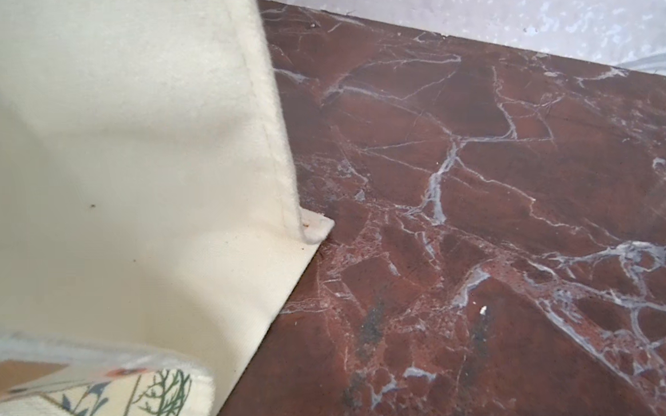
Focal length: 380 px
front-most of the spot at 544,187, the spot at 534,398:
the spot at 534,398
measured depth of the spot at 418,331:
18 centimetres
the spot at 516,153 camera depth:
27 centimetres
the spot at 329,65 camera range:
33 centimetres
3D dist the spot at 516,153 to the spot at 418,331:
16 centimetres
